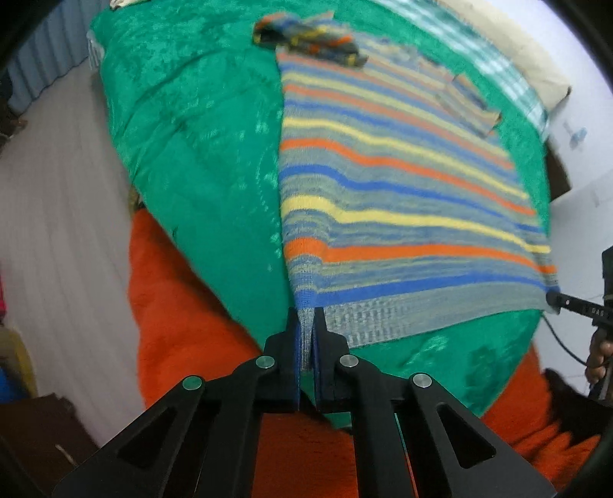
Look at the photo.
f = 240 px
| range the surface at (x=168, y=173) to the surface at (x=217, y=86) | 103mm |
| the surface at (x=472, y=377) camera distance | 128mm |
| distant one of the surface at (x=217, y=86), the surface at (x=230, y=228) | the surface at (x=217, y=86) |
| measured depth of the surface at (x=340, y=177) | 161mm |
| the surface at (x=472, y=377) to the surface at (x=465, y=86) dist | 504mm |
